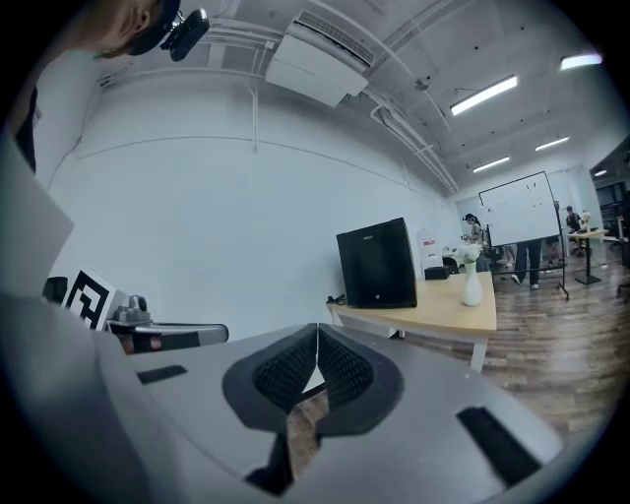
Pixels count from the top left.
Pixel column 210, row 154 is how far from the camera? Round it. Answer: 84 centimeters
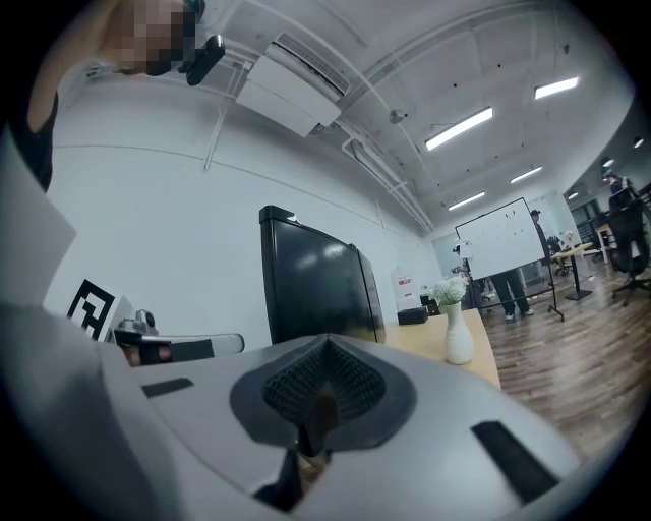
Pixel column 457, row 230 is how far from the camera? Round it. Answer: 208 centimeters
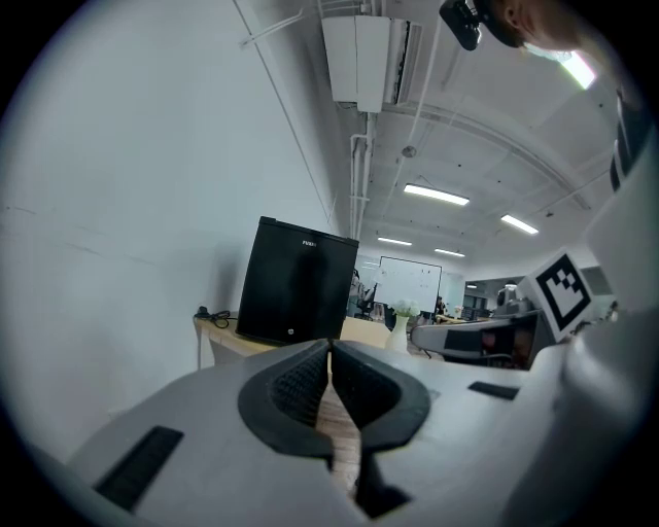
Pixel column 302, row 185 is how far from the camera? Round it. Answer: 150 centimeters
